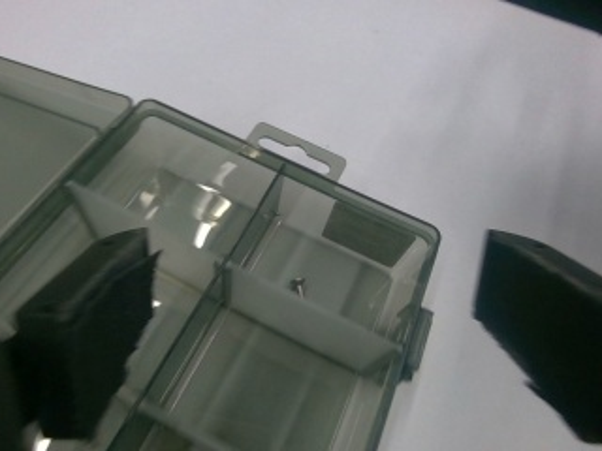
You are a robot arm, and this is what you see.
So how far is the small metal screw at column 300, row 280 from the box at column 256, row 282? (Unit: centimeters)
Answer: 4.7
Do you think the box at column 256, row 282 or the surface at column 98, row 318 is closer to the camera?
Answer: surface at column 98, row 318
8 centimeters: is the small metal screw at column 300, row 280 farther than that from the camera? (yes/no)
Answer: yes
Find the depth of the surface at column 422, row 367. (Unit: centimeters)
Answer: 17.1
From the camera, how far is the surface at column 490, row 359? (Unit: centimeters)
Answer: 17.7
